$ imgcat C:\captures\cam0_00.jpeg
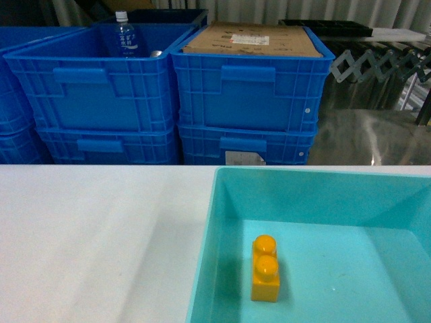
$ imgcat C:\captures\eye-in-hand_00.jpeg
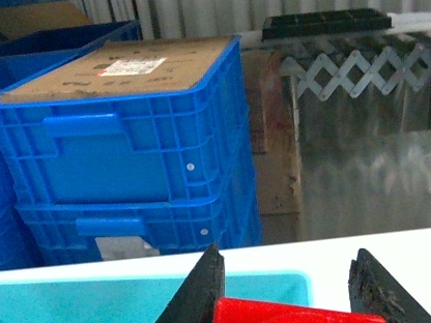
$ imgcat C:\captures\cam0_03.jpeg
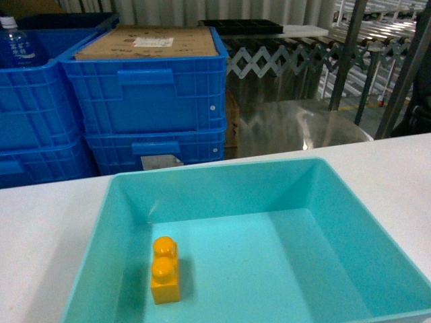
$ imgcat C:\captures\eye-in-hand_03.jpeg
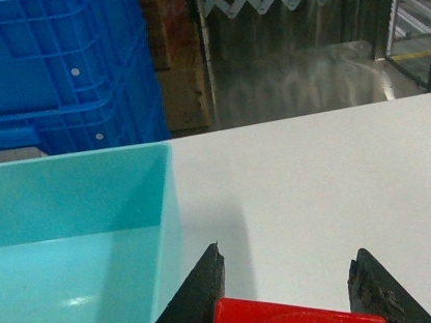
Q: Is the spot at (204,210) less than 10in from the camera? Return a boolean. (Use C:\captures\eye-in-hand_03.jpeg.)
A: false
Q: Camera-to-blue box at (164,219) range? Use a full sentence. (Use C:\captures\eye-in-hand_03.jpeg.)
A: The distance from the camera to the blue box at (164,219) is 12.6in.
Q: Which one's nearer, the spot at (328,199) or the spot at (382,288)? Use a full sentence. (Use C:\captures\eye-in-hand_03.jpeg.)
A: Of the spot at (328,199) and the spot at (382,288), the shallower in depth is the spot at (382,288).
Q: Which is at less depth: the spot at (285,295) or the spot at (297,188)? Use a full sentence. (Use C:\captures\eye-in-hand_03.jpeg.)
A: The nearer to the camera, of the spot at (285,295) and the spot at (297,188), is the spot at (285,295).
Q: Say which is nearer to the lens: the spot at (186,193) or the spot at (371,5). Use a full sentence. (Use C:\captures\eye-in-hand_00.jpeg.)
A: The nearer to the camera, of the spot at (186,193) and the spot at (371,5), is the spot at (186,193).
